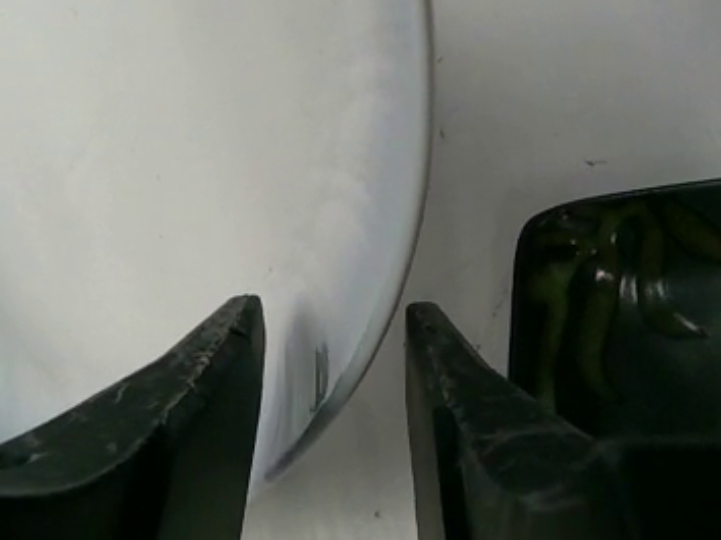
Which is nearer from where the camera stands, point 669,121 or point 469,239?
point 669,121

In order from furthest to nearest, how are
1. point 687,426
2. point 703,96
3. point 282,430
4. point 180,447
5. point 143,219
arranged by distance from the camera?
point 703,96 > point 687,426 > point 143,219 > point 282,430 > point 180,447

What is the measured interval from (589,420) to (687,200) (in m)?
0.07

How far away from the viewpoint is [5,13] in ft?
0.68

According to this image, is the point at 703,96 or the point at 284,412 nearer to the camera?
the point at 284,412

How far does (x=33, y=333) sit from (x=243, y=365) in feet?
0.46

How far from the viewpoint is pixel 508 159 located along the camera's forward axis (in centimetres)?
27.0

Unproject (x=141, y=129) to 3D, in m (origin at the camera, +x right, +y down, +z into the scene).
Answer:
(-0.052, -0.033, 0.187)

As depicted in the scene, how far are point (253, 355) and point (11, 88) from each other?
0.14 metres

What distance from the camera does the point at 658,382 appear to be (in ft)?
0.73

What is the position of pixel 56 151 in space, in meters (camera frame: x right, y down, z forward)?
(-0.079, -0.031, 0.207)

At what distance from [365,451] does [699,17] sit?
7.02 inches

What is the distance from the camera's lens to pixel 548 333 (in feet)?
0.76

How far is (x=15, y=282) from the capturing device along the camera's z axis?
0.745ft

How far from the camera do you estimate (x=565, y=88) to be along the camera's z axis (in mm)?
267

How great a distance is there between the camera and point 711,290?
0.22 meters

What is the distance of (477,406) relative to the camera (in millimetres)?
93

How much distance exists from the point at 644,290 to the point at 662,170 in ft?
0.14

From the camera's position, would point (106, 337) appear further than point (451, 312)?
No

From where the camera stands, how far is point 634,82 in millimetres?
257

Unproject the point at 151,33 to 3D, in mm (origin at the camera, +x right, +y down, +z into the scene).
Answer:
(-47, -54, 179)

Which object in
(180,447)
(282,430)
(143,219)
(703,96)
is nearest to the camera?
(180,447)

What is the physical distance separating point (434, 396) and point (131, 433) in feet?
0.12
